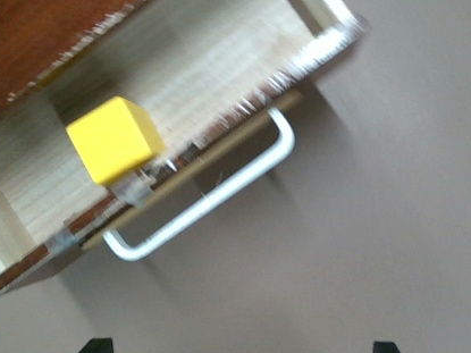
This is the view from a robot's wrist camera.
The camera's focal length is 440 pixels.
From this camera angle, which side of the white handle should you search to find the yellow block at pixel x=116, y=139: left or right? left
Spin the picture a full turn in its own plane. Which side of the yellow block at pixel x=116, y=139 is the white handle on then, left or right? right
